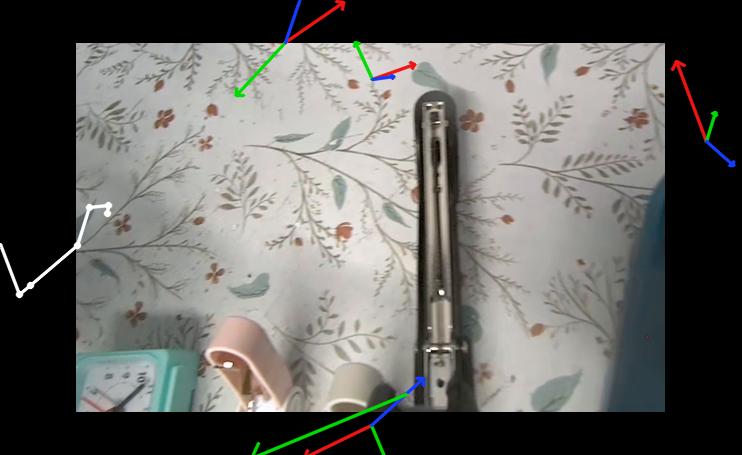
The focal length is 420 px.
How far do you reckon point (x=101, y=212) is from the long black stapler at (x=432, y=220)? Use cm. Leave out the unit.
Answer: 24.4
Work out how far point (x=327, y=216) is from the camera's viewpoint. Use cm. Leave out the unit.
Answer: 28.4
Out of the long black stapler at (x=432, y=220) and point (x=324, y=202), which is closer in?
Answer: long black stapler at (x=432, y=220)
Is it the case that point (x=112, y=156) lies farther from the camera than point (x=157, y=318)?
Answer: Yes
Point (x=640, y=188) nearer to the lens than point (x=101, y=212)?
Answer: Yes
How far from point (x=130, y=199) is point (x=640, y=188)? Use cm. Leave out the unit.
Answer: 34.7
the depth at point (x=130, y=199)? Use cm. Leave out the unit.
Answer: 32.6
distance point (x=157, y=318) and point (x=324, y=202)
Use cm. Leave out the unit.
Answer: 12.4
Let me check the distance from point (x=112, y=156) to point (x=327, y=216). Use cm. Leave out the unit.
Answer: 18.0
